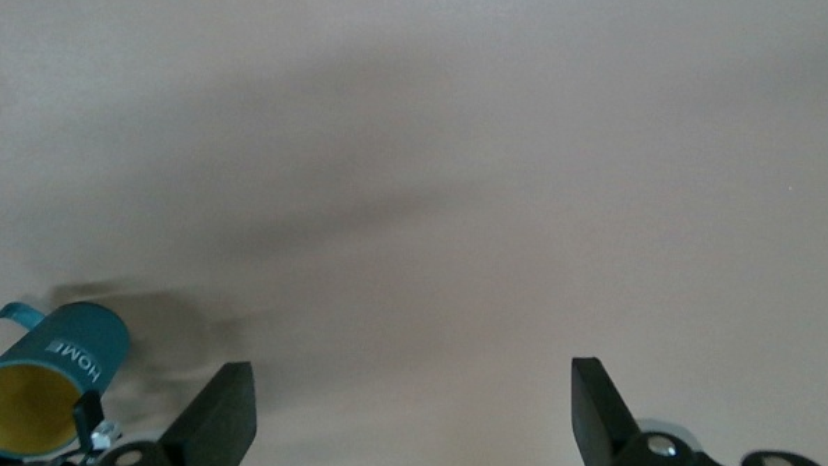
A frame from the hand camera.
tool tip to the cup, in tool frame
The fingertips will meet the cup after a gripper-frame move of 11.2 inches left, 4.9 inches down and 9.2 inches forward.

